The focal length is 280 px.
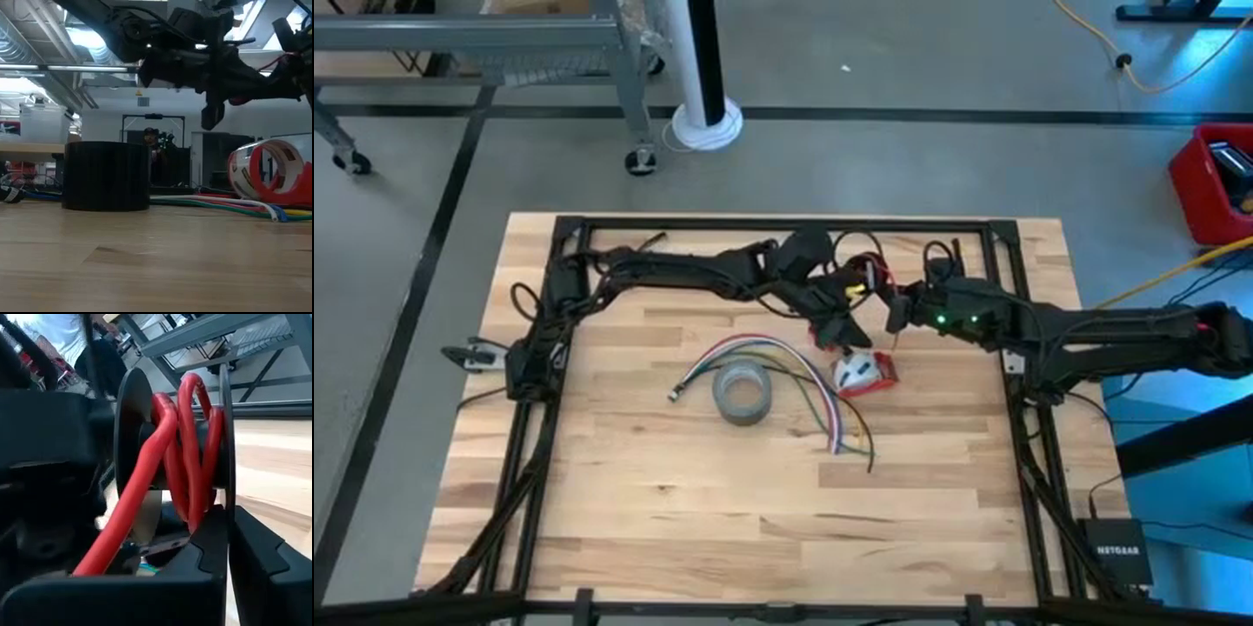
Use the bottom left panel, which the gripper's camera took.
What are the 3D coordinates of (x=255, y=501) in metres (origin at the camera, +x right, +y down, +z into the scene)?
(0.128, 0.041, 0.346)

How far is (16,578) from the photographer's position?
138 millimetres

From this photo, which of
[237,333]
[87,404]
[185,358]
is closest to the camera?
[87,404]

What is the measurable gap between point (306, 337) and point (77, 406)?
1.288m

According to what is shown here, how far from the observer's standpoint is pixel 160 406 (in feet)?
0.387

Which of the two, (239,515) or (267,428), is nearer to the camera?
(239,515)

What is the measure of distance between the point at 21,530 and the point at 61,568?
0.027 m

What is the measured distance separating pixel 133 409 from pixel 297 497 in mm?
260

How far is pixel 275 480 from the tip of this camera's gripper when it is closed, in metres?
0.268

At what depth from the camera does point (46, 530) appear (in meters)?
0.150

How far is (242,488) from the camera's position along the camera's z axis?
0.379m

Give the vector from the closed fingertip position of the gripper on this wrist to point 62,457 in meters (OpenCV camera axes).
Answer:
(-0.068, -0.023, 0.023)

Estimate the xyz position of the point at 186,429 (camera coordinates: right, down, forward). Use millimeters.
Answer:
(12, -15, 106)

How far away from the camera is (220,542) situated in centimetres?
7.1

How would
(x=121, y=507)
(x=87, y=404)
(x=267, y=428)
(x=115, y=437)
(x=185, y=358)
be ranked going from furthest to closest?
(x=185, y=358) → (x=267, y=428) → (x=87, y=404) → (x=115, y=437) → (x=121, y=507)

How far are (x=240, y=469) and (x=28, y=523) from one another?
0.318 metres

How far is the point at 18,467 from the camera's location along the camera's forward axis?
0.121m

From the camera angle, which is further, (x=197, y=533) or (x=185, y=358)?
(x=185, y=358)

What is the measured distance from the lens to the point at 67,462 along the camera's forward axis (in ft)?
0.430

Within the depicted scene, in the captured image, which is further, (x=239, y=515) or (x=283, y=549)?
(x=239, y=515)

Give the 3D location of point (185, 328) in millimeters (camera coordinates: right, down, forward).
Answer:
(169, -791, 1540)

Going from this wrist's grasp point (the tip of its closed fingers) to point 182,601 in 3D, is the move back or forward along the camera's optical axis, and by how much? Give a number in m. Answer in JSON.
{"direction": "back", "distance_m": 0.072}

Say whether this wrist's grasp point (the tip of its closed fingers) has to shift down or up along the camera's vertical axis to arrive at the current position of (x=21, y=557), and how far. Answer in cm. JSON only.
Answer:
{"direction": "down", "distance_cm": 2.4}

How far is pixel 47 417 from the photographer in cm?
12.8

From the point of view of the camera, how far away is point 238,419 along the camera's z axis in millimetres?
489

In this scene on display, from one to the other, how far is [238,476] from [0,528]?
1.048 feet

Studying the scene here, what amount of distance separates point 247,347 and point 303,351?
352 millimetres
